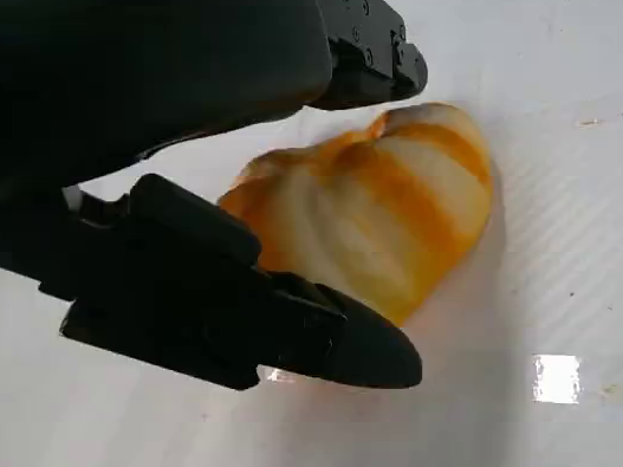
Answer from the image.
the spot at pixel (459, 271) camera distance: 15 centimeters
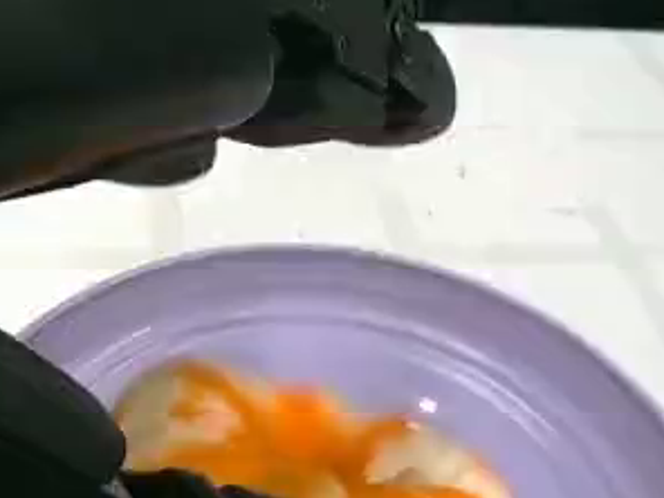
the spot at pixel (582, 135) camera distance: 43 centimeters
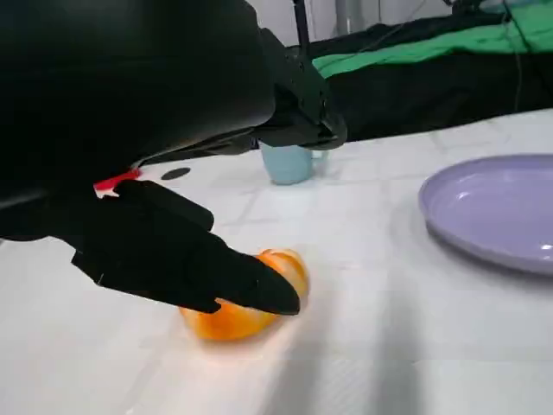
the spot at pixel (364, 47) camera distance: 96 centimeters
